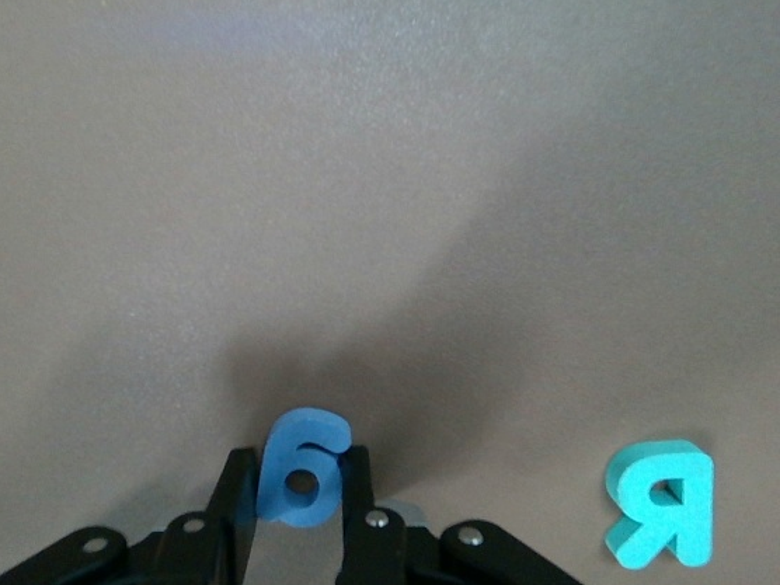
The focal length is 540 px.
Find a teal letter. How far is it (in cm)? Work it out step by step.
Pixel: (661, 504)
Edge pixels: (660, 441), (660, 553)
Span in pixels = 553 − 441 = 112 px
Actual span ≈ 3.1 cm
Distance = focal length × actual span / span in pixels = 540 × 3.1 / 112 = 14.9 cm
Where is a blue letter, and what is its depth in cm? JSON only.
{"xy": [302, 469], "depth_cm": 15.7}
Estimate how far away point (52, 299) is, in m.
0.155
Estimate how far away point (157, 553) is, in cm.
10.6
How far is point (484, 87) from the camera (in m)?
0.142
